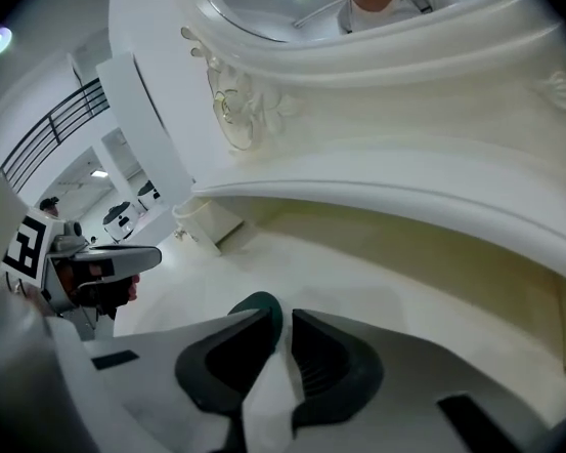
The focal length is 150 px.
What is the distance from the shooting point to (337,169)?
0.259 ft

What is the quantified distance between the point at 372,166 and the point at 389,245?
9.7 cm

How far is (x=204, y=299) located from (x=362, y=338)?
0.560 ft

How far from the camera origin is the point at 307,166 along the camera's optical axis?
0.339 ft

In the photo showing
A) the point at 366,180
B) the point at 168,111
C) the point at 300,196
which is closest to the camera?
the point at 366,180

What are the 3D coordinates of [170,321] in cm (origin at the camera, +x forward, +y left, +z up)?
(15.0, 14.2, -11.7)

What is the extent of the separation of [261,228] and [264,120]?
168 mm

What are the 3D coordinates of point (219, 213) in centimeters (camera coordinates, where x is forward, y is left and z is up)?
(21.8, 9.3, 1.9)

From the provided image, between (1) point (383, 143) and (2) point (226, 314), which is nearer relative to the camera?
(1) point (383, 143)

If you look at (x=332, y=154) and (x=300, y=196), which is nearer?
(x=300, y=196)

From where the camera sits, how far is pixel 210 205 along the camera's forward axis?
20.6cm

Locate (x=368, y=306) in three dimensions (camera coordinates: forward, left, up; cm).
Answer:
(9.8, -6.4, -5.9)

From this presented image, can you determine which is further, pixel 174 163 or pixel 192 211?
pixel 174 163

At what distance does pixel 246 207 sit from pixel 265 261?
0.10 m

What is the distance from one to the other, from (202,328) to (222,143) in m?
0.47

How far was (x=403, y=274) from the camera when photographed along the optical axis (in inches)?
4.11

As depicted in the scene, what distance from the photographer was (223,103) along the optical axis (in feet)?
0.73

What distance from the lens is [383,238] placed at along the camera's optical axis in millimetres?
140

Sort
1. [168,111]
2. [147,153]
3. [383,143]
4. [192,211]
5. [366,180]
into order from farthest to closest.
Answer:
[147,153] → [168,111] → [192,211] → [383,143] → [366,180]

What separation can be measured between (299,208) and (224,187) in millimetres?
122

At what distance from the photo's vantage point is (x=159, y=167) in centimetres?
81.1

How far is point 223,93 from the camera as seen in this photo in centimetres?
23.0

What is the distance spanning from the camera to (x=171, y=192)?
90.2 cm
